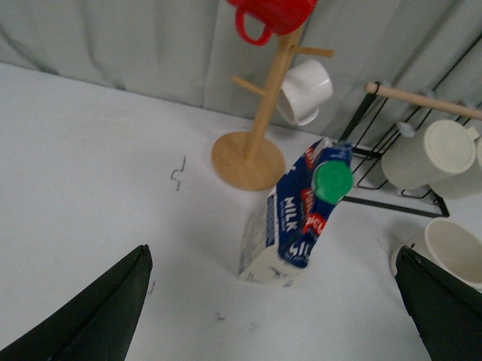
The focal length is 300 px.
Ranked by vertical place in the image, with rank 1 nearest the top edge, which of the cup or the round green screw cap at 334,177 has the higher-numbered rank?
the round green screw cap
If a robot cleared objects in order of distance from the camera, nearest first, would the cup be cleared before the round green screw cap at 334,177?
no
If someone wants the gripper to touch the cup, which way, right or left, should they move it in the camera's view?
right
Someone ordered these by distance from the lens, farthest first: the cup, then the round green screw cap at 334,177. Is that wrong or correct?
correct
